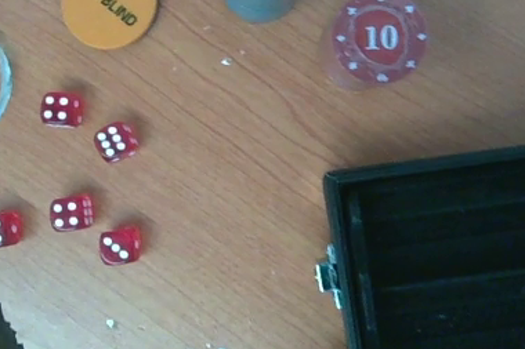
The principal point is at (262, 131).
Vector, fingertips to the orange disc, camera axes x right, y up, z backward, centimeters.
(-7.7, 10.0, -17.6)
